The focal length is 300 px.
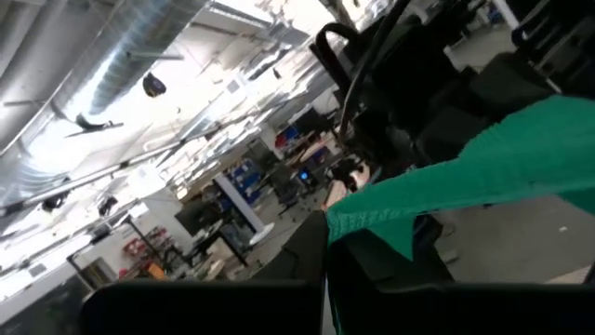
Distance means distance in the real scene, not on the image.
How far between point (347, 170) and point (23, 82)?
2.274 meters

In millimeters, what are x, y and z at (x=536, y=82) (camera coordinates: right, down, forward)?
(128, -47, 160)

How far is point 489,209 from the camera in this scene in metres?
2.325

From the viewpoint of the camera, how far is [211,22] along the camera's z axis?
3.478 metres

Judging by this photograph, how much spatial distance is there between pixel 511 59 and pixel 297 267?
18.8 centimetres

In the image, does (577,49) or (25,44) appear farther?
(25,44)

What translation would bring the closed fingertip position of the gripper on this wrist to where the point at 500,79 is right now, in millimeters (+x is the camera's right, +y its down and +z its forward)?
(107, -72, 64)

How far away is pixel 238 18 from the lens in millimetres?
3187

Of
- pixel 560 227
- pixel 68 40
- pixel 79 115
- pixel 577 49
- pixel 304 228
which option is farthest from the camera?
pixel 79 115

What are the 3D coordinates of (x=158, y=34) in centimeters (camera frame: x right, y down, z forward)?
(-106.0, -101.5, 224.4)

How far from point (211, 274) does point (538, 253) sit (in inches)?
76.38

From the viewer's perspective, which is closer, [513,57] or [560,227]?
[513,57]

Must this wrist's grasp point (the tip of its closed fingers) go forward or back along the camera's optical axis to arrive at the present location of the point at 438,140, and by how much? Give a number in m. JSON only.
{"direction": "forward", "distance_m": 0.074}

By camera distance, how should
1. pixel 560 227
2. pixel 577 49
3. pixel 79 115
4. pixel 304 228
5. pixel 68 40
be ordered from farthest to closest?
pixel 79 115
pixel 68 40
pixel 560 227
pixel 577 49
pixel 304 228

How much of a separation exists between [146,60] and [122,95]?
1.335 feet

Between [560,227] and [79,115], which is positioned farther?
[79,115]

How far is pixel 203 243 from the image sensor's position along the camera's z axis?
11.875ft

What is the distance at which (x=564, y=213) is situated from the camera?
71.91 inches

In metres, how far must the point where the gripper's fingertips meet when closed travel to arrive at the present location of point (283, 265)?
0.048

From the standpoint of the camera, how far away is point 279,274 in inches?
2.37

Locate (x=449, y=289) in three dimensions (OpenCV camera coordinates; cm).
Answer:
(1.8, 1.5, 3.7)

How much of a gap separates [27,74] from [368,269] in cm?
273.3

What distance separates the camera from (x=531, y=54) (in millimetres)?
184

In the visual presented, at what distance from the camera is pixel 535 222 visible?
1915mm

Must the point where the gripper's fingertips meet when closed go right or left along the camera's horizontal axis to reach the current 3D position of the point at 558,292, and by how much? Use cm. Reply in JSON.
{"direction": "right", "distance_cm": 2.0}

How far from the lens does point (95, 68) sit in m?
2.176
